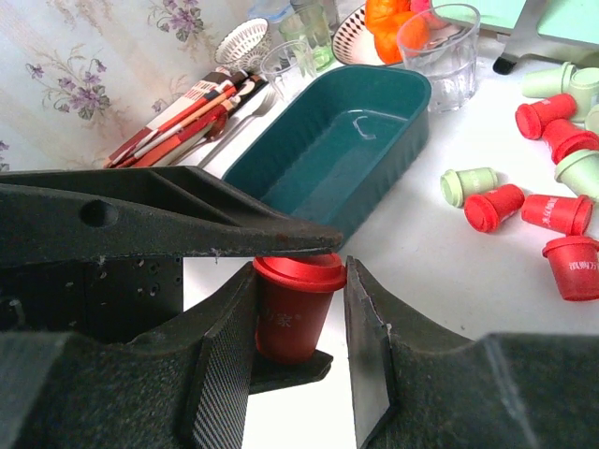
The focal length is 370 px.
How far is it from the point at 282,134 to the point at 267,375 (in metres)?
0.357

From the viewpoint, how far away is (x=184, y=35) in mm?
698

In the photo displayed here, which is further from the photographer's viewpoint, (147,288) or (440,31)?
(440,31)

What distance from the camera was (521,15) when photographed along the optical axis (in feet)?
1.203

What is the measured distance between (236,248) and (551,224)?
0.274 meters

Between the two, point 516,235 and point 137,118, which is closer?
point 516,235

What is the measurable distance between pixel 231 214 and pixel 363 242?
0.252m

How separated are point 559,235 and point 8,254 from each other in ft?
1.151

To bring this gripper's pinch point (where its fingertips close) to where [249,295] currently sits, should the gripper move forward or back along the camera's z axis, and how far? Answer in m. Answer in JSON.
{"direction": "back", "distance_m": 0.035}

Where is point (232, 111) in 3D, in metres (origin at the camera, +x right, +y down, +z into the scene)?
(-0.118, -0.195, 0.623)

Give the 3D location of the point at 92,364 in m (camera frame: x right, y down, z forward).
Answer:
(-0.021, 0.014, 0.037)

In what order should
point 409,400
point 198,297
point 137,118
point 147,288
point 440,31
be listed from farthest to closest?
point 137,118
point 440,31
point 198,297
point 147,288
point 409,400

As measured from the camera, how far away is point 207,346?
0.068 metres

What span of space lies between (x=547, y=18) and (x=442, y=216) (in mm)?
222

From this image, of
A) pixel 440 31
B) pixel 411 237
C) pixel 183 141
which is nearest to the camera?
pixel 411 237

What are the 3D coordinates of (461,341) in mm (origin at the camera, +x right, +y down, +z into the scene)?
(29, 21, 67)

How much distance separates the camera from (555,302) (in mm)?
272

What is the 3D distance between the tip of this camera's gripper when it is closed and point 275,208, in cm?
30.1

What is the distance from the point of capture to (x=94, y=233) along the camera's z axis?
10.2cm

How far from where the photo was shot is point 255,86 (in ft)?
2.063

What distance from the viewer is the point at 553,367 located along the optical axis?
0.032 meters

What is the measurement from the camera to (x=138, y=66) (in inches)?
26.54

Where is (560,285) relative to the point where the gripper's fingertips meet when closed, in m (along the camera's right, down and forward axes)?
(0.192, 0.025, 0.113)

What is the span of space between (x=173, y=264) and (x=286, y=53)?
0.563 metres

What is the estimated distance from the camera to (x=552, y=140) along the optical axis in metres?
0.326

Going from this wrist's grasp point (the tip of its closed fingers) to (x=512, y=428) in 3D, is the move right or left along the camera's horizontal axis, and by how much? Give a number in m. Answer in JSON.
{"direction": "right", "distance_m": 0.024}

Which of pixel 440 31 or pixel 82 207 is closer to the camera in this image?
pixel 82 207
